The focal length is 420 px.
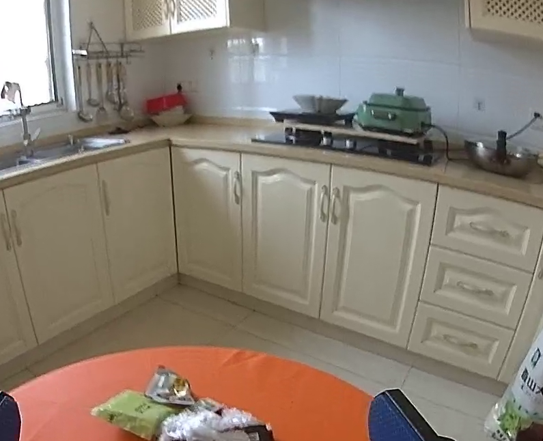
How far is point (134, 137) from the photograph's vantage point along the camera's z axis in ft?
6.376

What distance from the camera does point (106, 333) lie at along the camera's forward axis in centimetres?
166.7

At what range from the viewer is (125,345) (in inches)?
62.78

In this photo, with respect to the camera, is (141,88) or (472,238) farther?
(141,88)

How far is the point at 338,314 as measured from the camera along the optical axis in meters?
1.676

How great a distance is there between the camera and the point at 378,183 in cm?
144.0

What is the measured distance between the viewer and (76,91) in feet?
6.581

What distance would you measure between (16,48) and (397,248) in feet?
6.781

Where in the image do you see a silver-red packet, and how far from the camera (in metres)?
(170, 386), 0.453 metres

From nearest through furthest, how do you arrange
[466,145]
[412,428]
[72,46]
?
1. [412,428]
2. [466,145]
3. [72,46]

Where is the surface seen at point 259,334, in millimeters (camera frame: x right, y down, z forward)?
(-45, 475, 1729)

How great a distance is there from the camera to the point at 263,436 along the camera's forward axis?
372 mm

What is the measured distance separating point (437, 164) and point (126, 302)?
1.442 m

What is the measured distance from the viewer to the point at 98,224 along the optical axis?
160.3cm

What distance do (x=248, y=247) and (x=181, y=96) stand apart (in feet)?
3.626

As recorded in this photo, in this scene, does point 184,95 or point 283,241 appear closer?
point 283,241

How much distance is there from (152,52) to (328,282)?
1726mm

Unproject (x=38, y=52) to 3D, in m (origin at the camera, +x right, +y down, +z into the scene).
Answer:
(-1.208, -0.968, 1.919)

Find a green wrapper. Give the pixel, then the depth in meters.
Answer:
(126, 411), 0.389 meters
